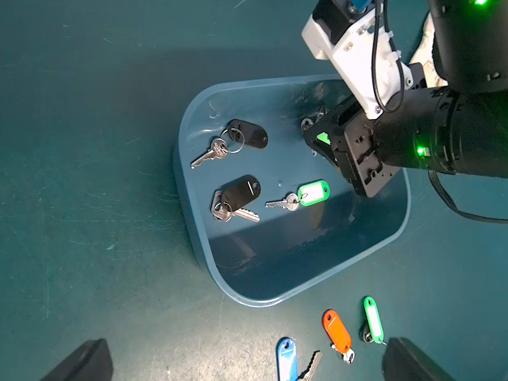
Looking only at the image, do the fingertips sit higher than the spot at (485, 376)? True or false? True.
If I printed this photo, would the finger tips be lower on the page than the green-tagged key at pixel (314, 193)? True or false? True.
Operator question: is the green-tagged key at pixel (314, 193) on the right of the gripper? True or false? True.
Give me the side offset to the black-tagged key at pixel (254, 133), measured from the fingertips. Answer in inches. 0.2 in right.
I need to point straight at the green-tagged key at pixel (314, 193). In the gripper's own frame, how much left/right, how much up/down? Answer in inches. 2.9 in right and 3.2 in down.
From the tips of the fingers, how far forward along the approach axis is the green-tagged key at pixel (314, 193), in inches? 8.7 in.
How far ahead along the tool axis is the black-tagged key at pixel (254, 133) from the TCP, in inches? 8.7 in.
